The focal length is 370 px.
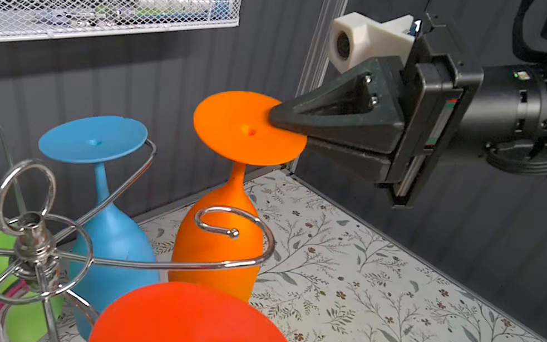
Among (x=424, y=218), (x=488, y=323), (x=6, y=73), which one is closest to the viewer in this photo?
(x=6, y=73)

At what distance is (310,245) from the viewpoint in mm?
755

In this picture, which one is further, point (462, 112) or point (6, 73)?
point (6, 73)

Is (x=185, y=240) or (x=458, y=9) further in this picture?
(x=458, y=9)

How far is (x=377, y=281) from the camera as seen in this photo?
72.4 cm

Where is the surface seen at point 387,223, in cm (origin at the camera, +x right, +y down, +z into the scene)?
(24.3, 11.6, 92.7)

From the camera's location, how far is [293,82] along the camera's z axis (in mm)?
932

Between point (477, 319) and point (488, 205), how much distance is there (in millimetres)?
197

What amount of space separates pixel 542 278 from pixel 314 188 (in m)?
0.435

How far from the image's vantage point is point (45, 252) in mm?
159

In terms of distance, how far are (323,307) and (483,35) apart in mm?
492

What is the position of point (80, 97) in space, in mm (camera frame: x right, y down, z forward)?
(-284, -104, 523)

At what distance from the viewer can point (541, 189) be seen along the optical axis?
743 millimetres

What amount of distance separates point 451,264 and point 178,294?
81.7 cm

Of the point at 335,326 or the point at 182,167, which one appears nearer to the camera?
the point at 335,326

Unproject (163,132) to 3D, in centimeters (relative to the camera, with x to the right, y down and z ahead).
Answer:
(-20.5, -6.7, 68.3)

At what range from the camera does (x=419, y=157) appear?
261 millimetres

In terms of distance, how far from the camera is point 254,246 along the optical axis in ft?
0.910

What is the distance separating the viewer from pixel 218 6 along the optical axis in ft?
1.689

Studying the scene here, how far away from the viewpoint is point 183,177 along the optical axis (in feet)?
2.579

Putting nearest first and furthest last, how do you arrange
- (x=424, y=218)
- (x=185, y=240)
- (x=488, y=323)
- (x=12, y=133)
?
1. (x=185, y=240)
2. (x=12, y=133)
3. (x=488, y=323)
4. (x=424, y=218)

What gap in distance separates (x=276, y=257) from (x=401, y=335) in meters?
0.224

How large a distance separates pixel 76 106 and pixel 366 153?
0.442 meters
